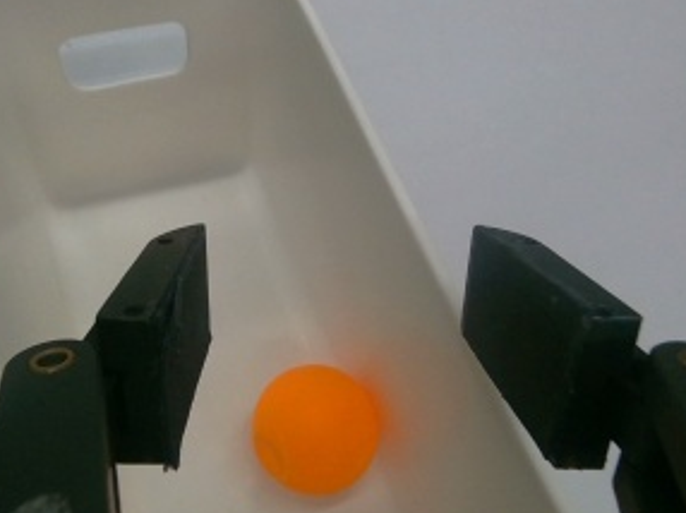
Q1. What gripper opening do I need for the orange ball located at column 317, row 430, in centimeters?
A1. 4.4 centimeters

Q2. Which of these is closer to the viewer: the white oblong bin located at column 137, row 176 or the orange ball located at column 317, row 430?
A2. the orange ball

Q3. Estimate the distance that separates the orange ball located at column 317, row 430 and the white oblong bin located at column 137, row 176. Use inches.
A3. 4.8 inches

